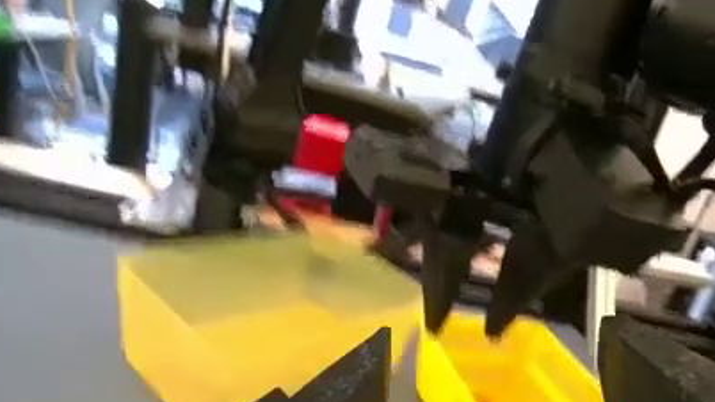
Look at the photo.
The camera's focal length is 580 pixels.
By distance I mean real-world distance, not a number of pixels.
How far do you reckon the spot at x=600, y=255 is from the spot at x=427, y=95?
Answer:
811 millimetres
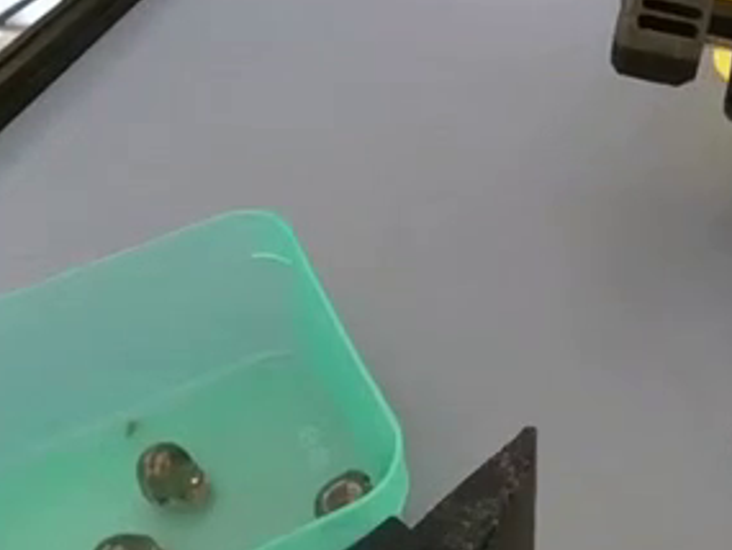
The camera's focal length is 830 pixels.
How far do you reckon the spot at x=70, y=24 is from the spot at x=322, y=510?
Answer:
351 millimetres
